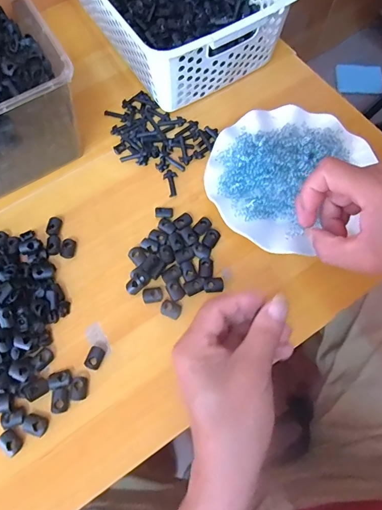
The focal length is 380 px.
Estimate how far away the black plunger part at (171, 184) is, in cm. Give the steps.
Edges: (167, 170), (176, 196)
Real span ≈ 3.2 cm
Span in the image = √((176 - 167)² + (196 - 170)²) = 28 px
Depth = focal length · real span / span in the image = 380 · 3.2 / 28 = 43.4 cm
